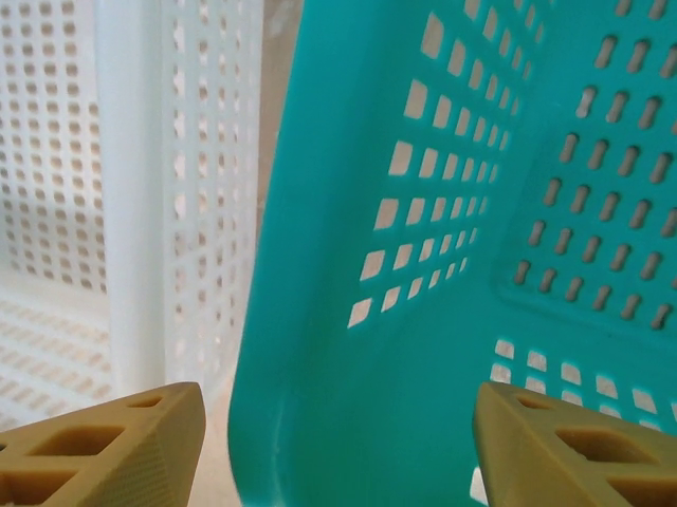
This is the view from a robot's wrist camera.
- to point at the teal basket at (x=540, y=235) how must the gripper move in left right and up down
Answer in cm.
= 7.2 to the right / 1.0 up
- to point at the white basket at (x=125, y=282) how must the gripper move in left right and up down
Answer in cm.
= 4.3 to the left / 3.0 up
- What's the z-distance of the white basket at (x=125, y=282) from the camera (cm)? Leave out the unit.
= 8.3
